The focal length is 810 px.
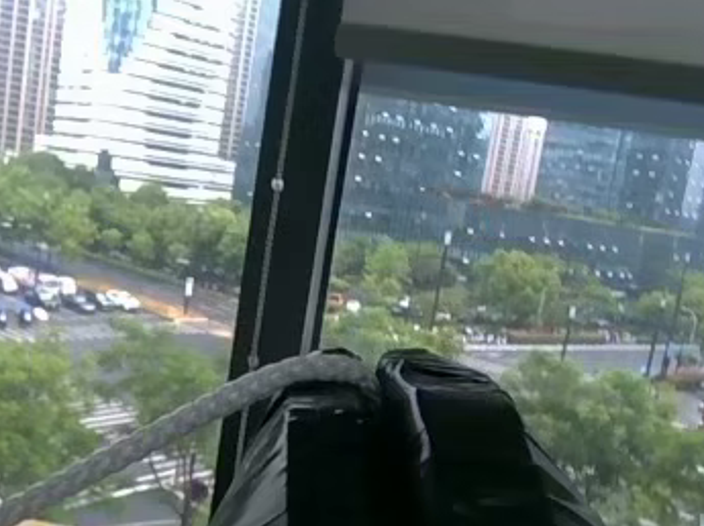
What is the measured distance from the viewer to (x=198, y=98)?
0.980 metres

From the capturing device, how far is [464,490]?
6.4 centimetres

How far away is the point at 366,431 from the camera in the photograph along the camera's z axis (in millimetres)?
77

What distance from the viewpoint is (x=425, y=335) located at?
0.784 m

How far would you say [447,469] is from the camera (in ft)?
0.217

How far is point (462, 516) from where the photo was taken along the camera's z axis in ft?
0.204

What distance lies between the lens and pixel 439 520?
0.062 m

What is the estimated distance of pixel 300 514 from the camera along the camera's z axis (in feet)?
0.209
